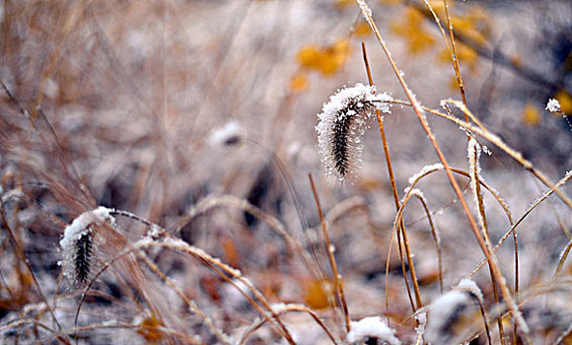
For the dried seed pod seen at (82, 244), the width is 2.0 cm.
